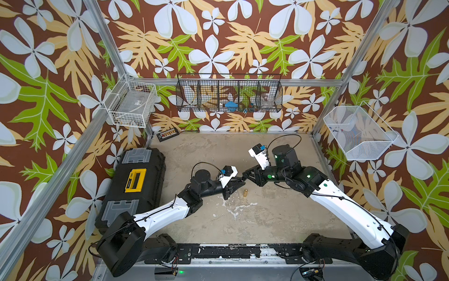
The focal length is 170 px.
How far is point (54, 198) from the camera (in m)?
0.51
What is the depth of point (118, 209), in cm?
70.5
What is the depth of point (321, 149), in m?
1.19
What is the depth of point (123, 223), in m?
0.44
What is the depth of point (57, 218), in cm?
55.0
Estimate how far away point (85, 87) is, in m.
0.68
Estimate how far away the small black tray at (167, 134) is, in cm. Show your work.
Real size ≈ 14.2 cm
Opposite edges: (157, 137), (177, 130)
Apparent size = √((177 - 157)² + (137 - 130)²) = 21 px
Depth = focal length · real size / apparent size = 170 · 14.2 / 21 = 115.0 cm
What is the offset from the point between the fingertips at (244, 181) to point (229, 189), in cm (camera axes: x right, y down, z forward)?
-6.7, 2.0, -6.6
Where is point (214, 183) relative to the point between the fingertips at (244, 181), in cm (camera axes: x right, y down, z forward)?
-12.5, -0.2, -5.2
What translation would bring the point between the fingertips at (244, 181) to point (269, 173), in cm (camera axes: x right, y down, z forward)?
7.4, -5.0, -12.2
